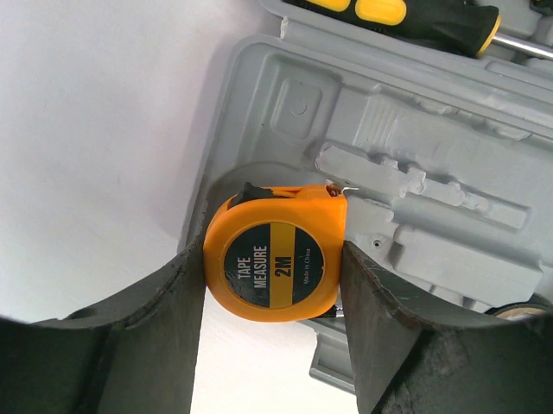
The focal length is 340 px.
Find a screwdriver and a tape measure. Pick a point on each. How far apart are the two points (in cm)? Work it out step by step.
Screwdriver: at (461, 26), depth ≈ 12.8 cm
Tape measure: at (273, 243), depth ≈ 13.2 cm
Gap in the image plane ≈ 11.1 cm
Depth gap = 13.2 - 12.8 = 0.4 cm
Straight-line distance = sqrt(gap in the image plane^2 + depth gap^2) = sqrt(11.1^2 + 0.4^2) = 11.1 cm
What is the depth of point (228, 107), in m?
0.152
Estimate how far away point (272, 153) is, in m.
0.169
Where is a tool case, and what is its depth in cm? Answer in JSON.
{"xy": [441, 135], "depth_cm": 15.4}
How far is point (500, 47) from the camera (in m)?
0.134
